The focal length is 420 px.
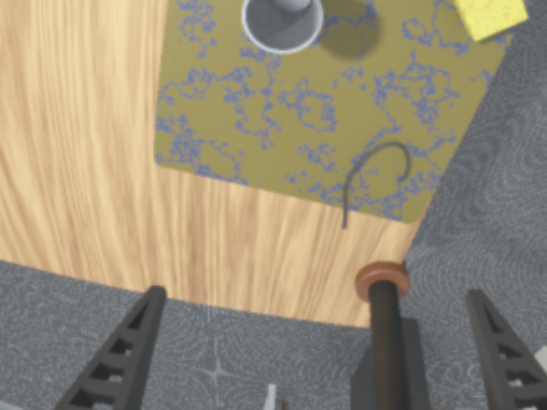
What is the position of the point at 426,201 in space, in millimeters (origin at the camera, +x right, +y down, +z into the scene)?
(213, -6, 557)

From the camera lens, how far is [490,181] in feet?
4.767

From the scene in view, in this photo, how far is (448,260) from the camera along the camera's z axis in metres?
1.737

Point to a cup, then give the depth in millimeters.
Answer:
(282, 13), 405 millimeters

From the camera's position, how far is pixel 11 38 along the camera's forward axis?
46.1 cm

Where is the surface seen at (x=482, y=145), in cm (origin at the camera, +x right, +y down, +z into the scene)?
(74.5, -22.0, 136.3)

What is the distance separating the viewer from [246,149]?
1.760 feet

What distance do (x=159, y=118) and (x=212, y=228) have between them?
0.632 ft

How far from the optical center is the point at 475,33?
372mm

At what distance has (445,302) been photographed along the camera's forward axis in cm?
191.8

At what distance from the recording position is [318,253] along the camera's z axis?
25.37 inches

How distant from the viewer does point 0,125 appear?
549 mm

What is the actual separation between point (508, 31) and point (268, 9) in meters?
0.268
